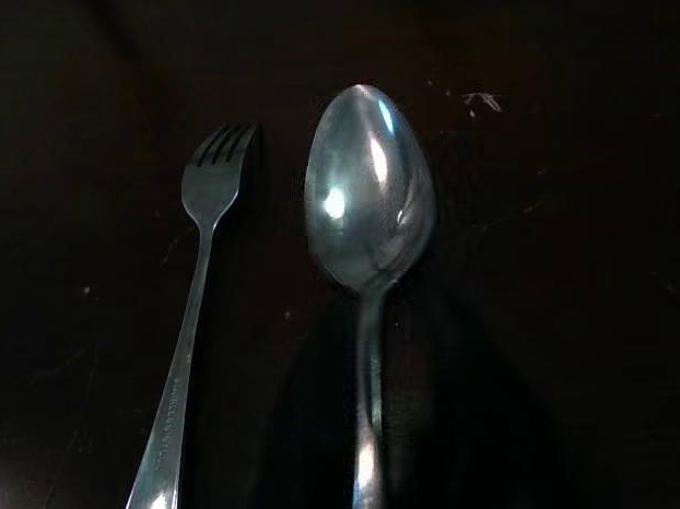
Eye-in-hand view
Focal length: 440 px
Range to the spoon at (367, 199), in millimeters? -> 102 millimeters
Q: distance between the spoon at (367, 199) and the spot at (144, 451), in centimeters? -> 8.7 centimeters
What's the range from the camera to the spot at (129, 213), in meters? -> 0.160 meters
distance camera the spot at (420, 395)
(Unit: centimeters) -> 9.0 centimeters
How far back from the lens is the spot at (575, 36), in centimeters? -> 17.4 centimeters
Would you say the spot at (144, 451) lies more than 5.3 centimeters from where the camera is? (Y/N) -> Y
